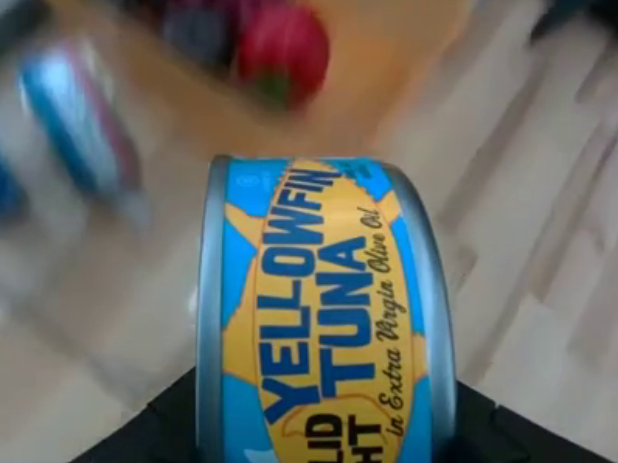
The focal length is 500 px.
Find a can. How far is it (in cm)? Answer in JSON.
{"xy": [325, 345], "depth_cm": 6.4}
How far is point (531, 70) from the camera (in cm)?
42.6
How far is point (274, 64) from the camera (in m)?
0.329
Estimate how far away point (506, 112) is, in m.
0.409
